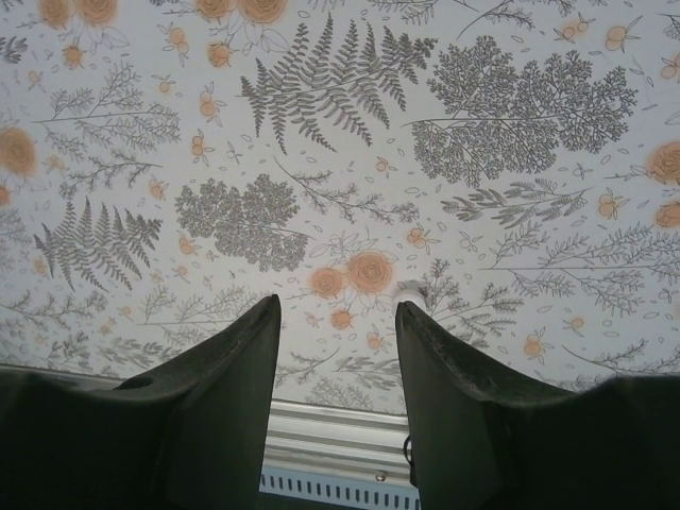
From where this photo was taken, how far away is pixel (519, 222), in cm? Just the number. 33.3
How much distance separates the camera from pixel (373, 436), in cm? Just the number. 42.9
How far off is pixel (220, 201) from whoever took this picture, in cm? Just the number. 38.0
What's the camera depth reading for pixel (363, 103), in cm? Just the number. 32.9
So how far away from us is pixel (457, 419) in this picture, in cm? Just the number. 7.0
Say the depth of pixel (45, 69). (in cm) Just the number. 37.5
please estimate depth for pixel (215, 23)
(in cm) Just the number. 33.2
